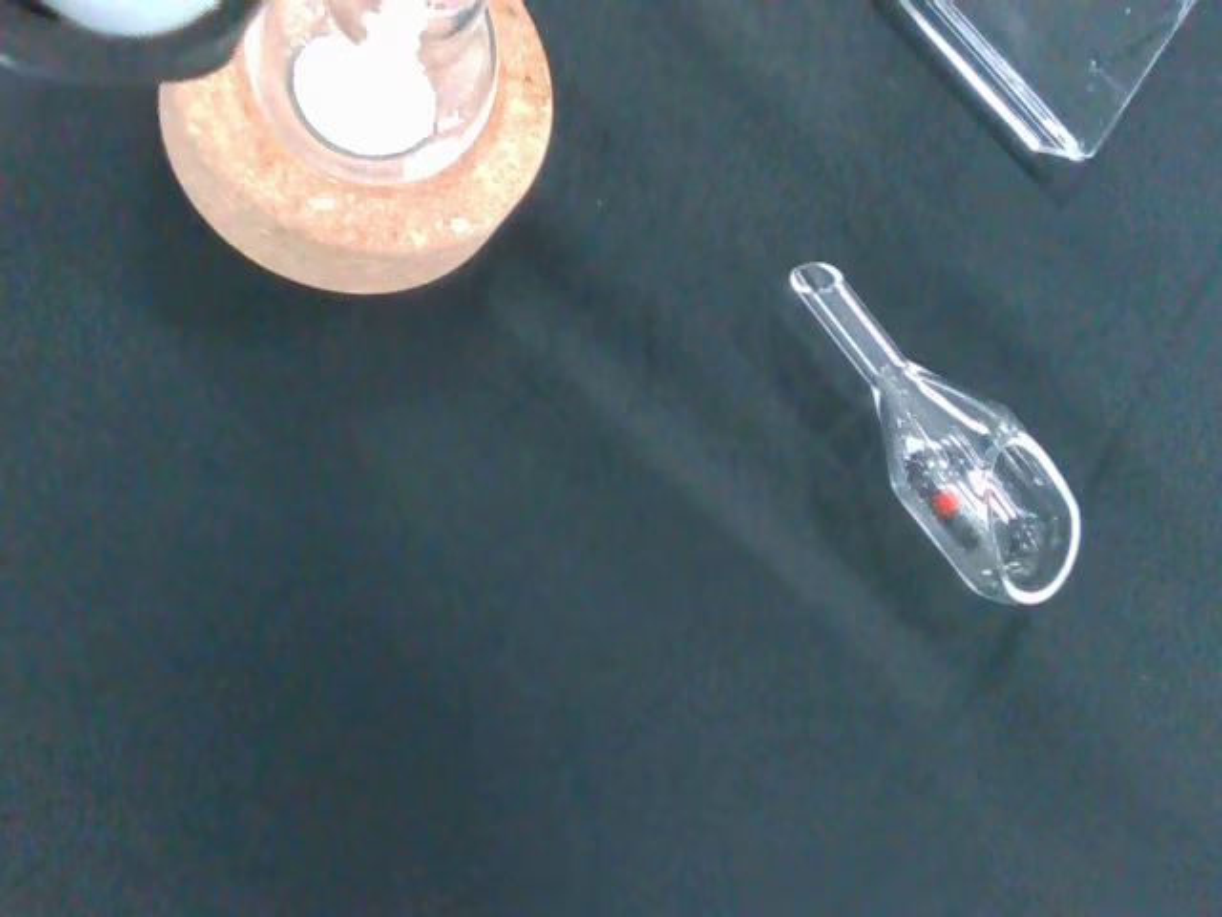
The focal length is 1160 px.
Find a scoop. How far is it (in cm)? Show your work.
Position in the image: (946, 447)
Opposite edges: (802, 266), (1060, 586)
Size in the image = sqrt((1060 - 802)**2 + (586 - 266)**2) = 411 px
Physical size ~ 10.7 cm
Distance from the camera = focal length * physical size / size in the image = 1160 * 10.7 / 411 = 30.2 cm
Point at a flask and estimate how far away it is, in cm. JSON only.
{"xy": [375, 79], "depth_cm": 23.7}
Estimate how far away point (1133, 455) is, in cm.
34.5
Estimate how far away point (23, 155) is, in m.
0.237
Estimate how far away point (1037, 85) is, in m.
0.354
